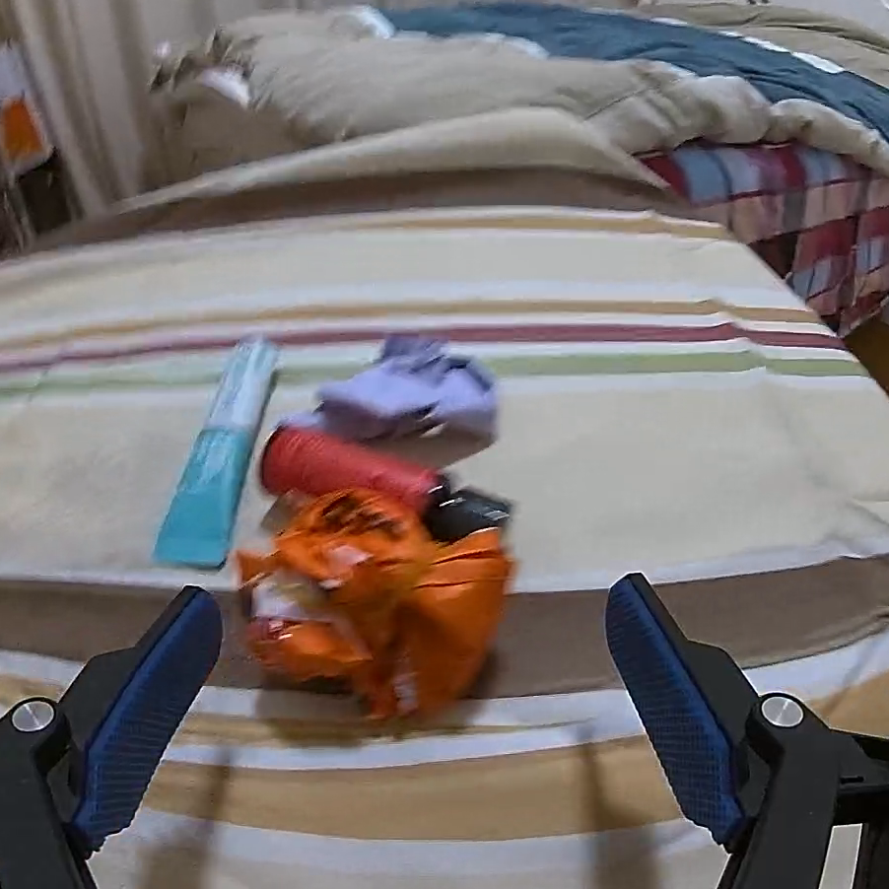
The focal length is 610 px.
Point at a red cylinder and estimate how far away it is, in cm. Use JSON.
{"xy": [345, 467], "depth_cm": 16.3}
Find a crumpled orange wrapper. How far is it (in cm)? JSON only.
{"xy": [384, 620], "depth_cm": 12.3}
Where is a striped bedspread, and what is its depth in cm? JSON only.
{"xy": [601, 462], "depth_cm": 18.7}
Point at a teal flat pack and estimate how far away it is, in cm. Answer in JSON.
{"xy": [222, 477], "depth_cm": 18.4}
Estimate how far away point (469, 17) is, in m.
1.007
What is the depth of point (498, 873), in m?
0.102
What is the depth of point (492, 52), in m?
0.500
